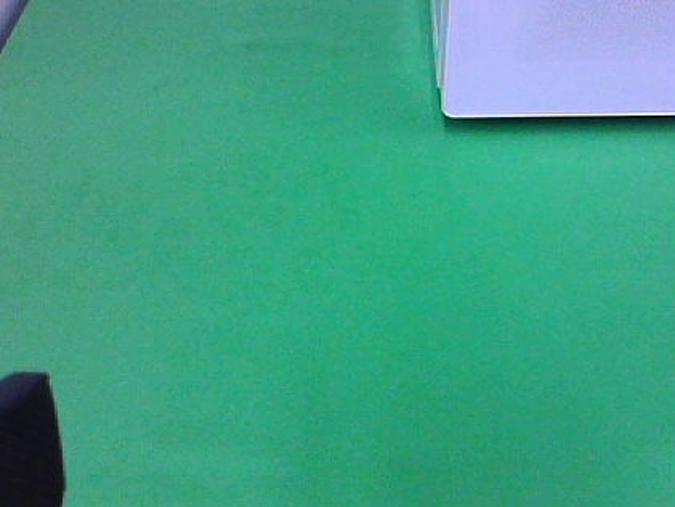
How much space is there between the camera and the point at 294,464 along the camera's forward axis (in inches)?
15.57

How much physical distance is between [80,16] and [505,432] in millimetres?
481

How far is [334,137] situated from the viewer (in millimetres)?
542

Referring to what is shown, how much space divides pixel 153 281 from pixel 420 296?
15.8cm

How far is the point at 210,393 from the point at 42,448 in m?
0.310

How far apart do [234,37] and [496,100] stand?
0.736 feet

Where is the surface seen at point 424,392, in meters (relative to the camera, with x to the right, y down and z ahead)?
(0.045, 0.072, 0.414)

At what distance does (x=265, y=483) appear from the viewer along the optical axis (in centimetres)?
39.0

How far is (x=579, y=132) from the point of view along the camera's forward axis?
1.727 ft

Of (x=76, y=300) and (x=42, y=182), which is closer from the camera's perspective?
(x=76, y=300)

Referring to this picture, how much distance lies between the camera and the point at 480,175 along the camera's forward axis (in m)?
0.509

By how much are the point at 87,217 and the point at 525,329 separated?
280 mm

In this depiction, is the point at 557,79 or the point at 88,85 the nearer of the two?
the point at 557,79

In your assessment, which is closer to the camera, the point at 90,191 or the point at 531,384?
the point at 531,384

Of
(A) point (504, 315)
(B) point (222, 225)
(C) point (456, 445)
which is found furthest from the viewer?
(B) point (222, 225)

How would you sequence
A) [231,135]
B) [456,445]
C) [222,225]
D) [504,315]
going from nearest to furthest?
[456,445], [504,315], [222,225], [231,135]

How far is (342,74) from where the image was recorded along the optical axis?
1.917ft

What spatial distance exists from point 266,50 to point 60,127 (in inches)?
6.33

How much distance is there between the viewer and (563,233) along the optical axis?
0.473 m

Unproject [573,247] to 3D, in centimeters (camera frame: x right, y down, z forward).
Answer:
(14.1, -0.3, 46.5)

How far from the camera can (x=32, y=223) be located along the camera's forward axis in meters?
0.510

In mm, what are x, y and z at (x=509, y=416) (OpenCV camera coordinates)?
(87, 83, 402)

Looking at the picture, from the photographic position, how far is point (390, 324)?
1.450 ft
